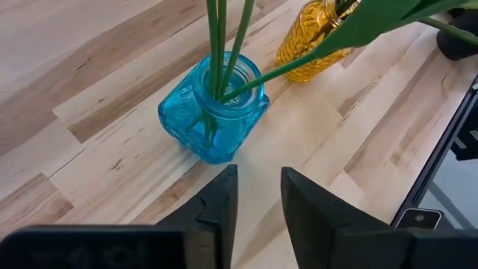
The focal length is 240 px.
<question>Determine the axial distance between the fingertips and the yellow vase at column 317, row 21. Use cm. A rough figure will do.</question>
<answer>About 18 centimetres.</answer>
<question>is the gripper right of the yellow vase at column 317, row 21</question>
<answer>No.</answer>
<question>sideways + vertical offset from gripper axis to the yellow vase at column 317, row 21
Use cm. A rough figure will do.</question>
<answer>You'd move 7 centimetres to the right and 8 centimetres up.</answer>
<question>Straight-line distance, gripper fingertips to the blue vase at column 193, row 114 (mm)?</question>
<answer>Distance is 89 millimetres.</answer>
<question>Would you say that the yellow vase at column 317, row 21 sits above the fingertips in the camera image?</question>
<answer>Yes.</answer>
